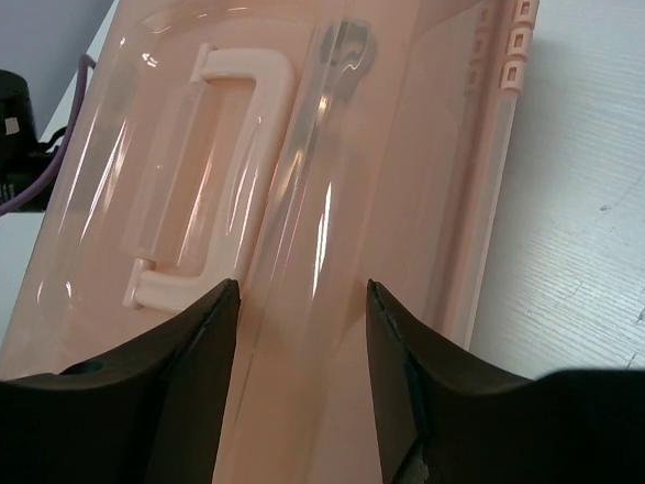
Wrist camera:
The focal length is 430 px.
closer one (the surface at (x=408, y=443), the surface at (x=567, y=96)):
surface at (x=408, y=443)
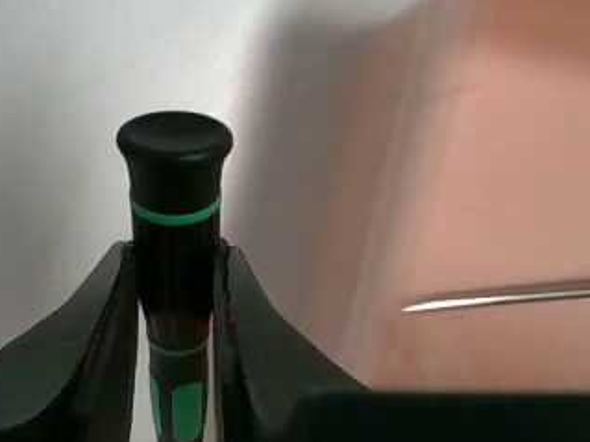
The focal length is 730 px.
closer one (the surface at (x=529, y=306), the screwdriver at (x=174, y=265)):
screwdriver at (x=174, y=265)
